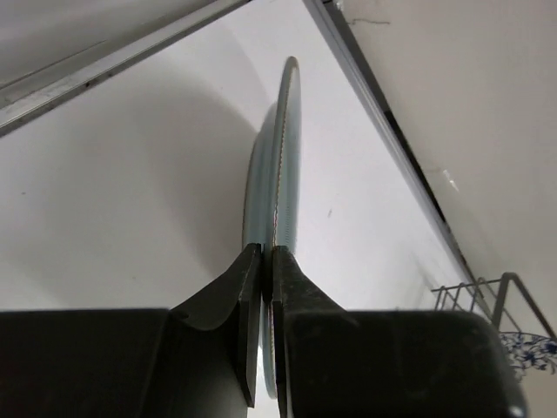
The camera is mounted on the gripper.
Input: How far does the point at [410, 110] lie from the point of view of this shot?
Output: It's 46.6 cm away.
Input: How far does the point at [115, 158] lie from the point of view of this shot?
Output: It's 25.4 cm away.
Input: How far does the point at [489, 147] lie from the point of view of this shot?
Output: It's 44.0 cm away.
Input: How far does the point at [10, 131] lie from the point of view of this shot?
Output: It's 21.8 cm away.
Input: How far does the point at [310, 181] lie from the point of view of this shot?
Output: It's 37.2 cm away.
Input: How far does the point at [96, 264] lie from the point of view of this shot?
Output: It's 23.9 cm away.
